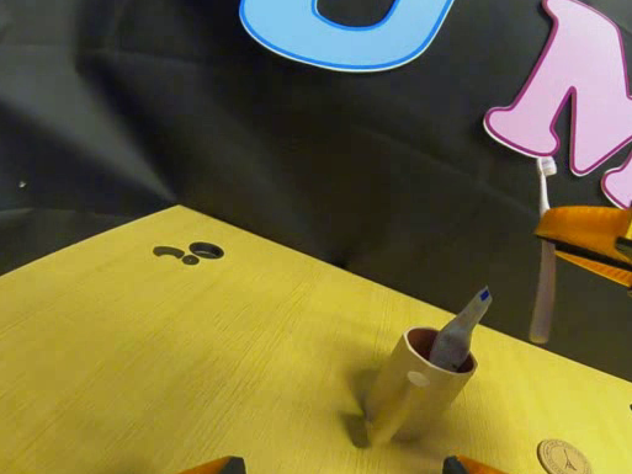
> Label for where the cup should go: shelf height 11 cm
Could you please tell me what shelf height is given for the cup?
11 cm
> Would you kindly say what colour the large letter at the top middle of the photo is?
The large letter at the top middle is light blue with a darker blue outline.
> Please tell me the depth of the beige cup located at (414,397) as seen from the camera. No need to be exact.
27 cm.
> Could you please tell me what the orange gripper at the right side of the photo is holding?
A toothbrush
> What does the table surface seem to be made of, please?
The table surface seems to be made of wood.
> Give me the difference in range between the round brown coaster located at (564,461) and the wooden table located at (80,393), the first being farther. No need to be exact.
6 cm.
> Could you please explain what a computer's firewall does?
A firewall monitors network traffic and blocks connections that its rules do not allow.
